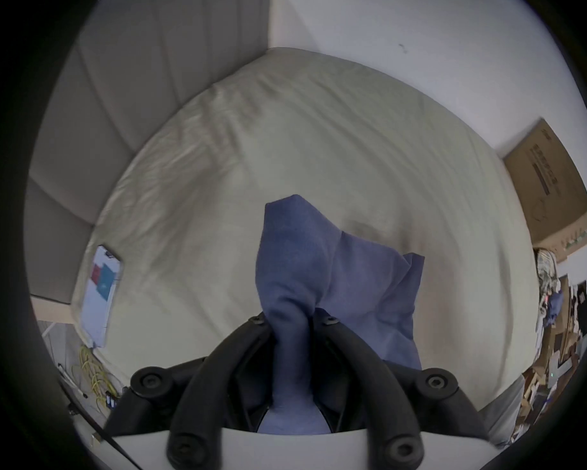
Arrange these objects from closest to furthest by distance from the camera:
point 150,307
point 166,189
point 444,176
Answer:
point 150,307
point 166,189
point 444,176

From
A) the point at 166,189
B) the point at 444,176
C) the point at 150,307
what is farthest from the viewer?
the point at 444,176

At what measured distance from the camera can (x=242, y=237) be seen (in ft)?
0.71

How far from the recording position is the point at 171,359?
0.505 feet

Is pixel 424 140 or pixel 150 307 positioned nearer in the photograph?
pixel 150 307

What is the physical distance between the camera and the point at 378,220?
0.799 feet

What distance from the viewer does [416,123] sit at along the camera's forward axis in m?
0.38

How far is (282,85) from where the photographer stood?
0.36 metres

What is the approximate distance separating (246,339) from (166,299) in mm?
174

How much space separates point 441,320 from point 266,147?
0.39m

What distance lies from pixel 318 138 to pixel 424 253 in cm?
26.2

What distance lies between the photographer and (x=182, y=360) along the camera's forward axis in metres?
0.16

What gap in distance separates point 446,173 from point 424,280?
0.950ft

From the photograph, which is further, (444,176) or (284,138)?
(444,176)

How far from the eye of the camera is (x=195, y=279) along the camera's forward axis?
192 millimetres

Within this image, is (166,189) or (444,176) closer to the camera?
(166,189)

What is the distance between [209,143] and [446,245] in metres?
0.45

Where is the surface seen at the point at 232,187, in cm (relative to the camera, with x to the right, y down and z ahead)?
(-8.4, -6.5, 23.7)

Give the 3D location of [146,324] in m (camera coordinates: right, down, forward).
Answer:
(-0.187, 0.115, 0.163)

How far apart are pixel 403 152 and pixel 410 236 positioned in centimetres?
19.5

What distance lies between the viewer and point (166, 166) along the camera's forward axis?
24.2 cm

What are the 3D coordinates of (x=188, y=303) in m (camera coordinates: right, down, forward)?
(-0.124, 0.081, 0.182)

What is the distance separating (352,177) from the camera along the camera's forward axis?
265 mm
